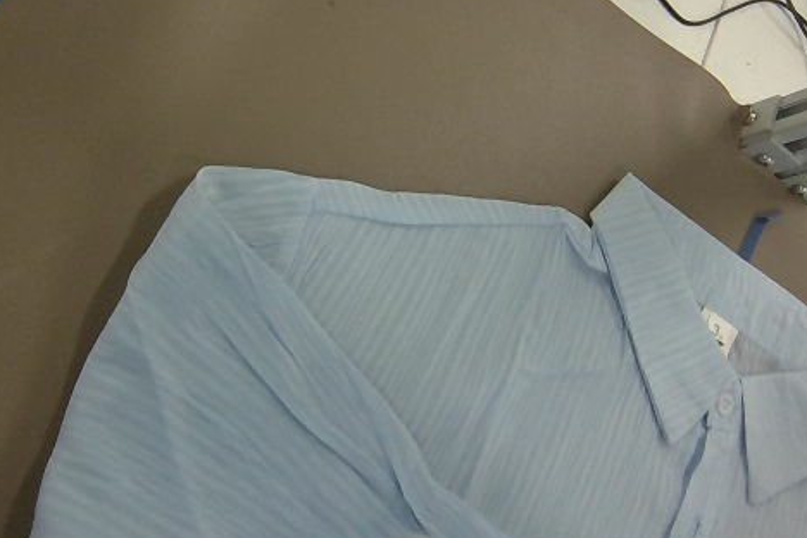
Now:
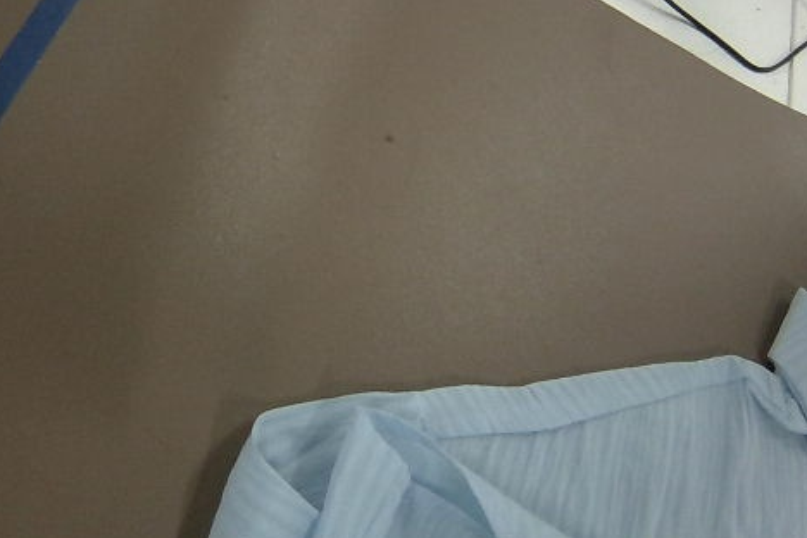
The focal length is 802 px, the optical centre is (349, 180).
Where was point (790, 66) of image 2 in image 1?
[716, 24]
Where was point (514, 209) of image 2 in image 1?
[416, 72]
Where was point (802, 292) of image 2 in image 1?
[629, 175]
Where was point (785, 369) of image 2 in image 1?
[598, 226]
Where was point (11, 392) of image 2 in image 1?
[38, 116]
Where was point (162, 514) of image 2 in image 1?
[127, 213]
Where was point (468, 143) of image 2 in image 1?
[390, 19]
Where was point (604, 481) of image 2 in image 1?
[438, 267]
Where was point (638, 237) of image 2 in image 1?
[509, 111]
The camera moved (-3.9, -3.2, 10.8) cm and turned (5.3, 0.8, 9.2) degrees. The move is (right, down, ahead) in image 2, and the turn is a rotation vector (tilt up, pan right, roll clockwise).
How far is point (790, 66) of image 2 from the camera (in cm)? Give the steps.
Same point in image 1: (716, 24)
Lens distortion: small
Without the rotation = (716, 24) rotated by (-5.3, -0.8, -9.2) degrees = (674, 46)
Parallax in x = 674 - 790 = -116 px
Pixels from centre = 674 - 349 = 325 px
Depth = (focal length * move right - pixels from centre * move ahead) / parallax = (802 * (-3.9) - 325 * 10.8) / (-116) = (-3127.8 - 3510) / (-116) = -6637.8 / (-116) = 57.2 cm
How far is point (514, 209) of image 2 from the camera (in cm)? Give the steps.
Same point in image 1: (416, 72)
Lens distortion: small
Without the rotation = (416, 72) rotated by (-5.3, -0.8, -9.2) degrees = (392, 138)
Parallax in x = 392 - 514 = -122 px
Pixels from centre = 392 - 349 = 43 px
Depth = (focal length * move right - pixels from centre * move ahead) / parallax = (802 * (-3.9) - 43 * 10.8) / (-122) = (-3127.8 - 464.4) / (-122) = -3592.2 / (-122) = 29.4 cm
